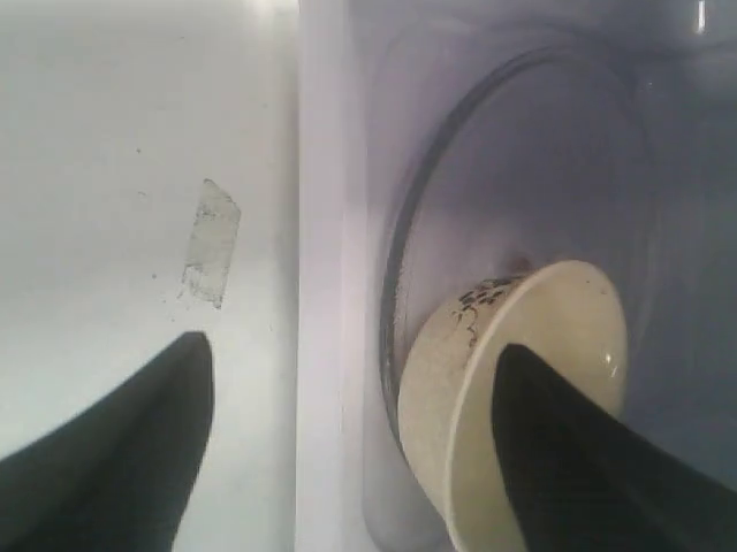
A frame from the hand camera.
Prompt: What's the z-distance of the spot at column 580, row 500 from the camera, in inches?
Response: About 3.6 inches.

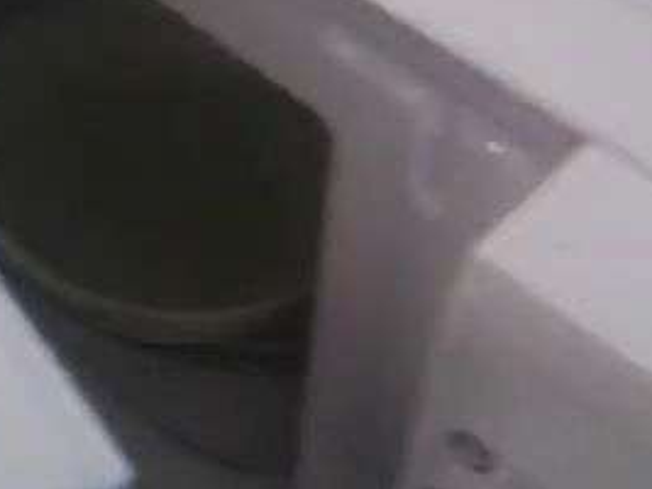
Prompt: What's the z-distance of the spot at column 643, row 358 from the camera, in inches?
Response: About 4.9 inches.

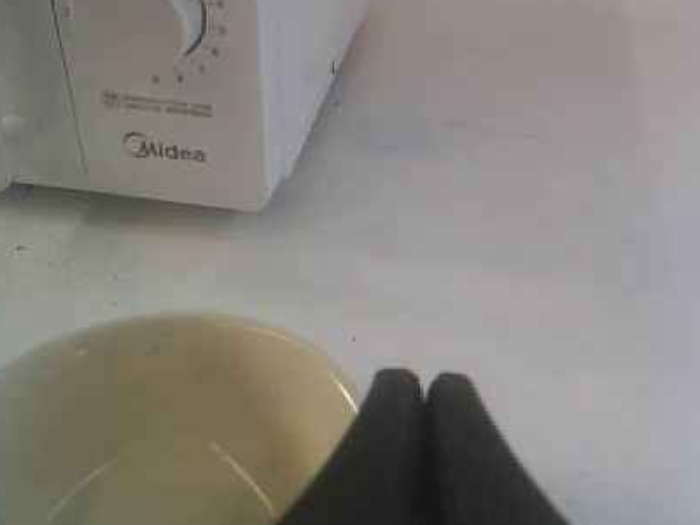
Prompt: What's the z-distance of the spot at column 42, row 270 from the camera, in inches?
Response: About 15.6 inches.

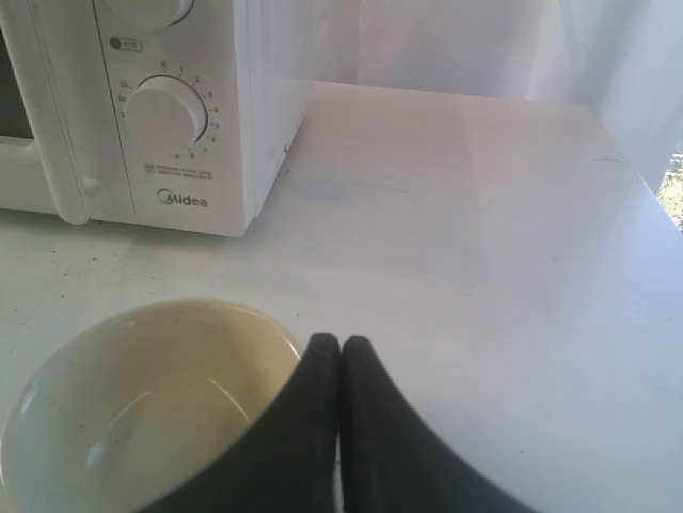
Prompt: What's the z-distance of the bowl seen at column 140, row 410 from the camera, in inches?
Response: About 10.8 inches.

